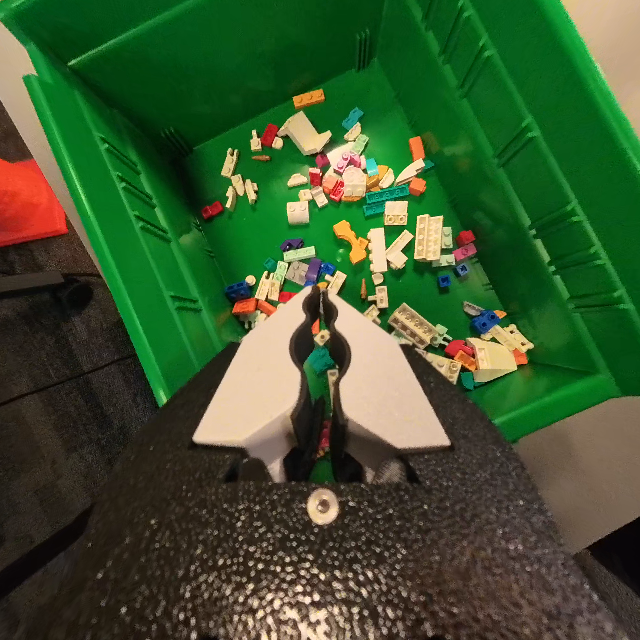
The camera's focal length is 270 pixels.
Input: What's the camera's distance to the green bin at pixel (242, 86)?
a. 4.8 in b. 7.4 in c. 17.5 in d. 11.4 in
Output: b
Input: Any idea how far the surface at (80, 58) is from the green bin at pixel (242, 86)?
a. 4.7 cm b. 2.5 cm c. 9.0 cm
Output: c
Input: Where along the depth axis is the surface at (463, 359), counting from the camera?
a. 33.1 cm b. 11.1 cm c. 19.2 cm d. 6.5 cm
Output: c
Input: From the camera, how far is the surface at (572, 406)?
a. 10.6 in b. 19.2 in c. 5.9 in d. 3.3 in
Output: c
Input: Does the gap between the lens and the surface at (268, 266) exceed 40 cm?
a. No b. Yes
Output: a
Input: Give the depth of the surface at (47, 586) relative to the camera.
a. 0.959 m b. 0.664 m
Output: a
